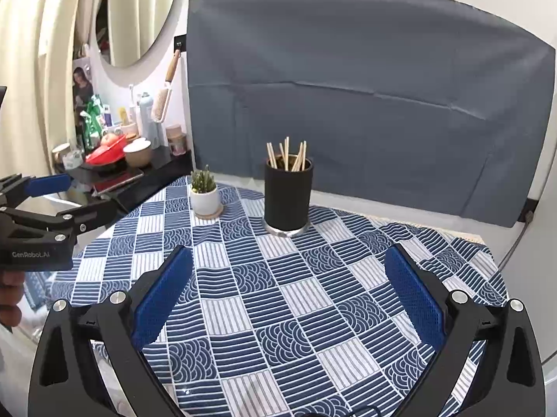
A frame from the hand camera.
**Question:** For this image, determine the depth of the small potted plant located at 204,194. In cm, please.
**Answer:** The camera is 54.7 centimetres from the small potted plant located at 204,194.

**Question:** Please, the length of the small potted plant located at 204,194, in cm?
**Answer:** About 11.7 centimetres, I think.

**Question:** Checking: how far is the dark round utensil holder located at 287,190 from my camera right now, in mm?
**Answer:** The dark round utensil holder located at 287,190 sits about 490 millimetres away.

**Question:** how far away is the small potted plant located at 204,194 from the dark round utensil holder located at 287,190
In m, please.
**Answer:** Roughly 0.202 metres in a straight line.

